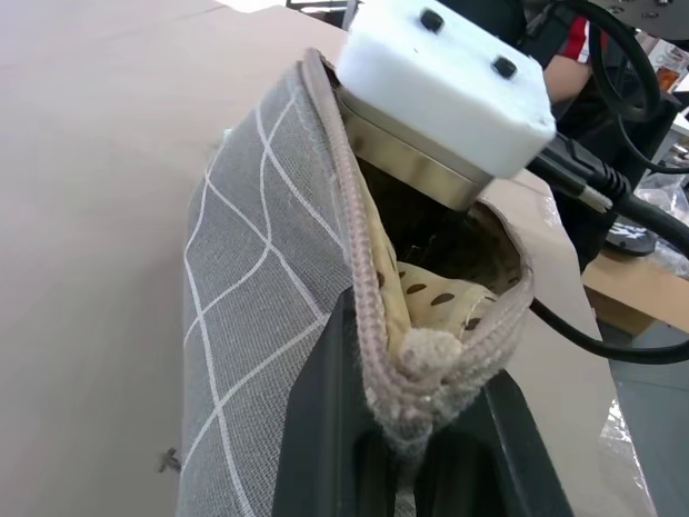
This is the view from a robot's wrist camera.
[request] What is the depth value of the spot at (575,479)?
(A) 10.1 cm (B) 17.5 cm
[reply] (B)
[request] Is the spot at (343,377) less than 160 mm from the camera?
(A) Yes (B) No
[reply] (A)
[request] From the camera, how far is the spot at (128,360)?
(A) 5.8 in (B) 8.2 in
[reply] (A)
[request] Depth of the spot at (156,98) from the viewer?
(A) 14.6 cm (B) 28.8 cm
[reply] (B)
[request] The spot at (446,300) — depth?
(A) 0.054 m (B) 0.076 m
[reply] (B)
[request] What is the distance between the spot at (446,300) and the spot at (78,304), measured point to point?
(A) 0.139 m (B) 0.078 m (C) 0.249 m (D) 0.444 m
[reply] (A)
